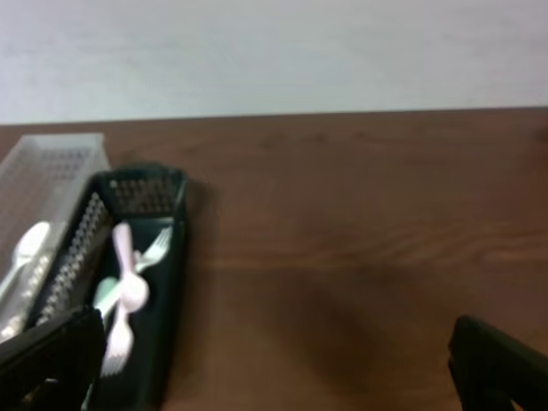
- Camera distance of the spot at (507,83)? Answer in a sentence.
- The camera is 669 mm from the spot at (507,83).
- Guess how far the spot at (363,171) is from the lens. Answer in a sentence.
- The spot at (363,171) sits about 595 mm away.
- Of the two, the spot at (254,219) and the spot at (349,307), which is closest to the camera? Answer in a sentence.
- That's the spot at (349,307).
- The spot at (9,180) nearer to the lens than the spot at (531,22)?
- yes
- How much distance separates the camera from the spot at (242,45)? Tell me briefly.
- Roughly 608 mm.
